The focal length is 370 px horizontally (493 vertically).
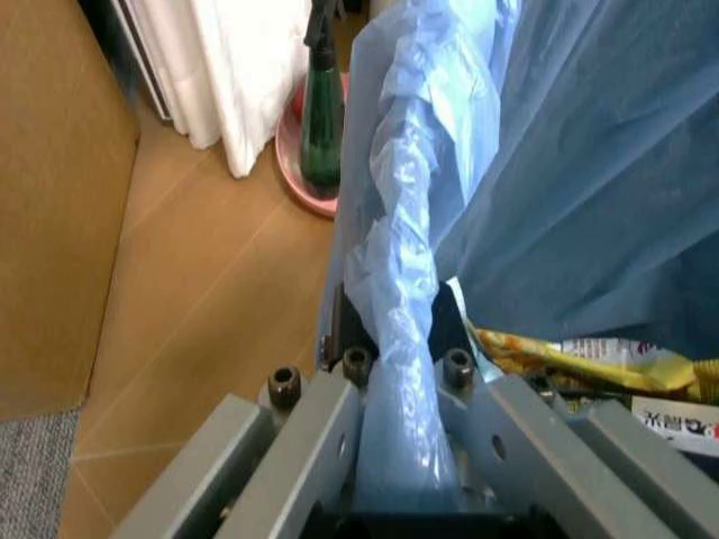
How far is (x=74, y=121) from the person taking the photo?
0.412m

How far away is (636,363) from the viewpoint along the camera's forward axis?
0.598 feet

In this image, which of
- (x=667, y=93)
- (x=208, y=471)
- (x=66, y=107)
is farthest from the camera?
(x=66, y=107)

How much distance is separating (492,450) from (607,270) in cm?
15.9

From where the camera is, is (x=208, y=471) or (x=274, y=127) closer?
(x=208, y=471)

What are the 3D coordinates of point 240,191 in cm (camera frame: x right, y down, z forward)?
(-17.5, -9.0, 54.0)

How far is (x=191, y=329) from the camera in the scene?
0.464 m

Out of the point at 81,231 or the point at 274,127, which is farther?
the point at 274,127

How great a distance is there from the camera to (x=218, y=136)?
22.07 inches

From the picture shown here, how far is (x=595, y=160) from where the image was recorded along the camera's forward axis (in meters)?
0.179

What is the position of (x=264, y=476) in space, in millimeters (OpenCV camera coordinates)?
(-17, 28, 66)

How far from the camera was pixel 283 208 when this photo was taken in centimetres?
53.3

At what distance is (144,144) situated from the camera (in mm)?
561

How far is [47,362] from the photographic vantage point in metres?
0.367

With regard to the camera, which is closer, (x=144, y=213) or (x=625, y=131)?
(x=625, y=131)

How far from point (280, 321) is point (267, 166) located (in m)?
0.193

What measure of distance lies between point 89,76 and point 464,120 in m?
0.513

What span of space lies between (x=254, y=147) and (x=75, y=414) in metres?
0.338

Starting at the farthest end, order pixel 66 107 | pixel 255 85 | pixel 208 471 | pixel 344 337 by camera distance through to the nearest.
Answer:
pixel 255 85, pixel 66 107, pixel 344 337, pixel 208 471

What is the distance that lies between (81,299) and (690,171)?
0.539 m

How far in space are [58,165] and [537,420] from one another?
0.488 metres

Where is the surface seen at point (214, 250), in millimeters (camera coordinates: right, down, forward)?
(-201, -22, 504)

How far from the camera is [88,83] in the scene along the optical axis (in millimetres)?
439
